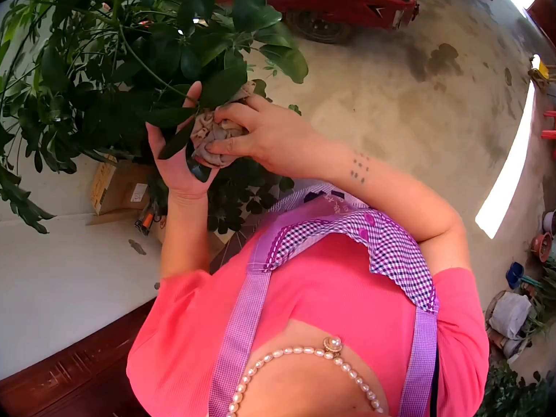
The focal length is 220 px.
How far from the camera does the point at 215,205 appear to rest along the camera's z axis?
66.1 cm

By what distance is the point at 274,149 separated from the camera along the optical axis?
0.760 ft

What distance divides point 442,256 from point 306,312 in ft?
0.583

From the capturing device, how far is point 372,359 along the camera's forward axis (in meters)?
0.143

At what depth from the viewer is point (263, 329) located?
0.547 feet

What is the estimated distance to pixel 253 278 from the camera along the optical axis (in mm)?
201

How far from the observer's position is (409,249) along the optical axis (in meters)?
0.218

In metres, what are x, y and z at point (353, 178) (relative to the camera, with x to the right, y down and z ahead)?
(0.086, -0.033, 0.241)

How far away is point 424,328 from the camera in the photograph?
148 mm

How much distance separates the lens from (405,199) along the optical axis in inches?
9.24

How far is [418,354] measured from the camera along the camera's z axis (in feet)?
0.429

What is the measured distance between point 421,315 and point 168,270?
1.154 feet

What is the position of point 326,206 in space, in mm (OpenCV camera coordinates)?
(72, -3, 325)

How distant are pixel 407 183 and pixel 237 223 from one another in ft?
2.005

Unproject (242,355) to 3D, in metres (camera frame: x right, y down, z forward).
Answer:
(-0.027, 0.115, 0.146)

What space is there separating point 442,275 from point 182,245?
13.65 inches
